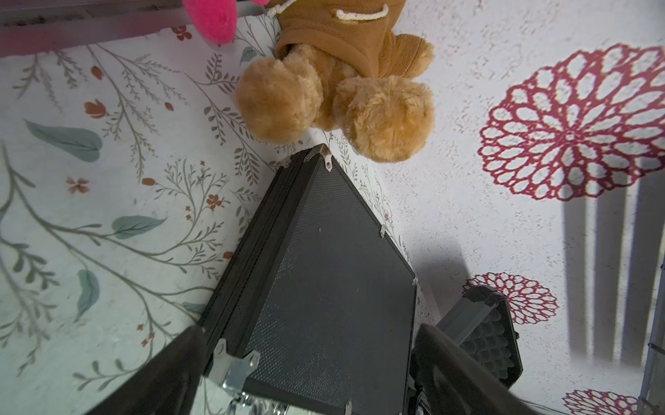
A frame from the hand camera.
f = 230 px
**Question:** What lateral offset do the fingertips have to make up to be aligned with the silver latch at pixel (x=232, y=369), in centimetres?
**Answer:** Left: 4.9 centimetres

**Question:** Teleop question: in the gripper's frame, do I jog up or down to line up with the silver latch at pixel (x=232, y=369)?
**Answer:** Down

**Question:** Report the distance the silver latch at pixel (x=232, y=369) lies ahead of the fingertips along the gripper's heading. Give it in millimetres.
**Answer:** Around 18 millimetres

